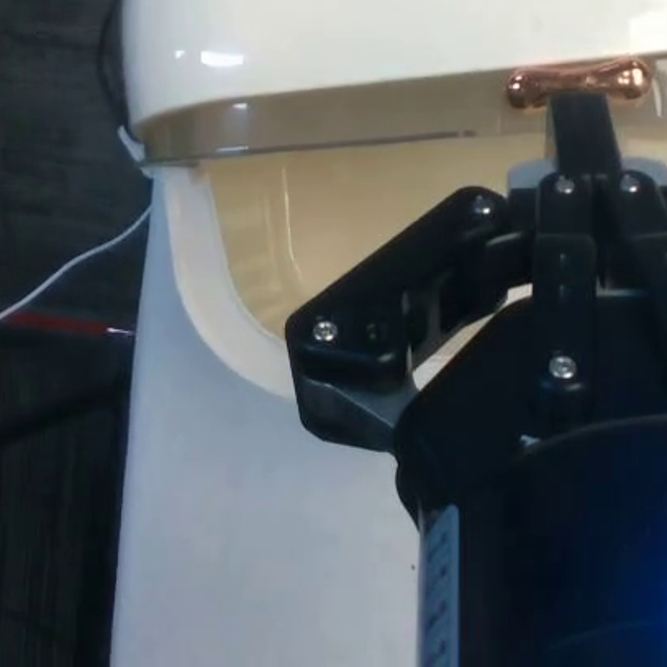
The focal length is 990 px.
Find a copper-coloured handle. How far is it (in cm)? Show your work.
Location: (623, 77)
Edge pixels: (506, 88), (652, 77)
Apparent size = sqrt((652 - 506)**2 + (88 - 77)**2) = 146 px
Physical size ~ 4.4 cm
Distance from the camera = focal length * physical size / apparent size = 990 * 4.4 / 146 = 29.8 cm
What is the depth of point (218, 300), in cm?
45.2
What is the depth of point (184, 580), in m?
0.612
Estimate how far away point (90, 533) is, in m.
1.457
